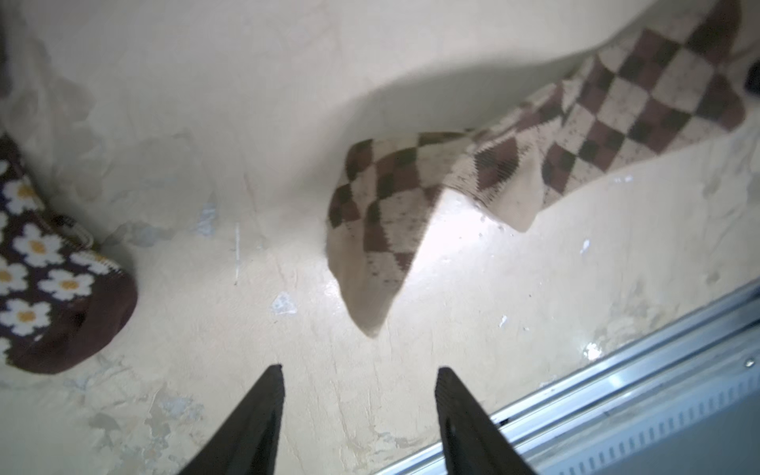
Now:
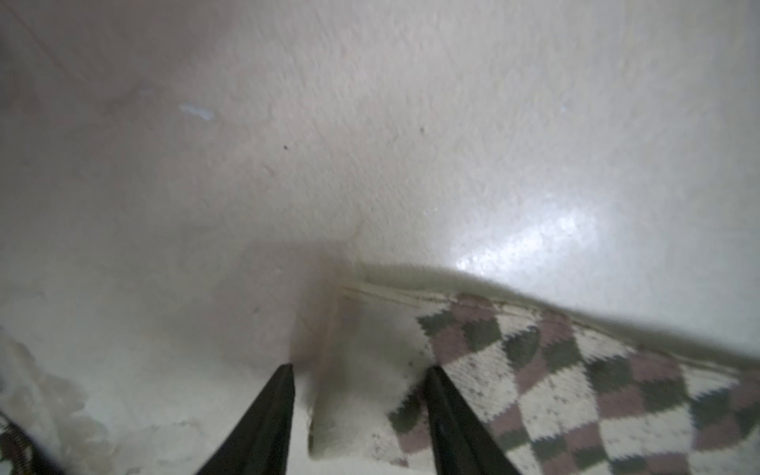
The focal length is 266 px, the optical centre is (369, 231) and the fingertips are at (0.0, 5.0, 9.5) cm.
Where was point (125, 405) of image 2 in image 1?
[128, 116]
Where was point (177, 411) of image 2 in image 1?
[176, 120]
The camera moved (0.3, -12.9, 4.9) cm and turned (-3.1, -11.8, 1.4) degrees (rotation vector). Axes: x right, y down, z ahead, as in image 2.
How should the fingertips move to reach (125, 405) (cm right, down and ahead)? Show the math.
In image 1: (128, 116)
Lens distortion: small
Corrected for the turn = (128, 116) rotated by (3.1, 11.8, -1.4) degrees = (207, 121)
Parallax in y = 121 - 405 = -284 px
Pixels from centre = 121 - 231 = -110 px
Depth = (focal length * move down - pixels from centre * move ahead) / parallax = (266 * (-12.9) - (-110) * 4.9) / (-284) = (-3431.4 - (-539)) / (-284) = -2892.4 / (-284) = 10.2 cm
Right of the camera: about -9.3 cm
Down from the camera: about 6.3 cm
From the fingertips = (right, down, depth) - fingertips = (-9.3, 6.3, 10.2) - (0.0, 5.0, 9.5) = (-9.3, 1.3, 0.7) cm
Between the fingers? no
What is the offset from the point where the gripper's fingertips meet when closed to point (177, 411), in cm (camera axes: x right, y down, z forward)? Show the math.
In image 1: (176, 120)
Lens distortion: small
Corrected for the turn = (176, 120) rotated by (3.1, 11.8, -1.4) degrees = (244, 120)
Parallax in y = 120 - 411 = -291 px
Pixels from centre = 120 - 231 = -111 px
Depth = (focal length * move down - pixels from centre * move ahead) / parallax = (266 * (-12.9) - (-111) * 4.9) / (-291) = (-3431.4 - (-543.9)) / (-291) = -2887.5 / (-291) = 9.9 cm
Right of the camera: about -7.1 cm
Down from the camera: about 6.3 cm
From the fingertips = (right, down, depth) - fingertips = (-7.1, 6.3, 9.9) - (0.0, 5.0, 9.5) = (-7.1, 1.3, 0.4) cm
Between the fingers? no
